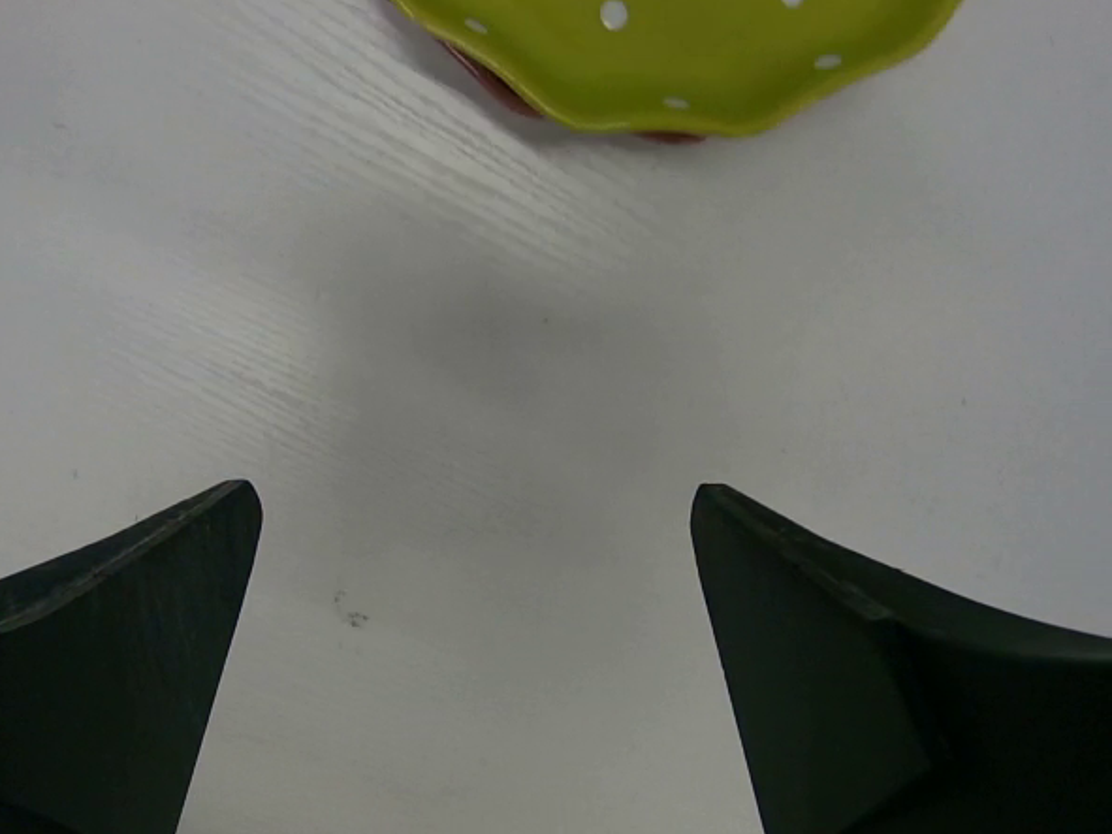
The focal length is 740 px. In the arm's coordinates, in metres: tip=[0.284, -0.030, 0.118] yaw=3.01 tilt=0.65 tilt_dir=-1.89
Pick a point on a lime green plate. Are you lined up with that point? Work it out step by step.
Lime green plate: pixel (700, 42)
Spot straight below the gripper: (443, 388)
Gap right in the picture ≈ 0.069 m
Gap up in the picture ≈ 0.103 m
Picture right, in the arm's axes = (cos(yaw), sin(yaw)) = (cos(3.01), sin(3.01)) = (-0.991, 0.131)
Picture up, in the arm's axes = (-sin(yaw), cos(yaw)) = (-0.131, -0.991)
Move = gap right · picture right + gap up · picture up = 0.069 · (-0.991, 0.131) + 0.103 · (-0.131, -0.991) = (-0.082, -0.093) m
Goal = tip + move = (0.284, -0.030) + (-0.082, -0.093) = (0.202, -0.123) m
Length of the move = √((-0.082)² + (-0.093)²) = 0.124 m
Lined up (within 0.02 m)? 0.124 ≥ 0.02, so no
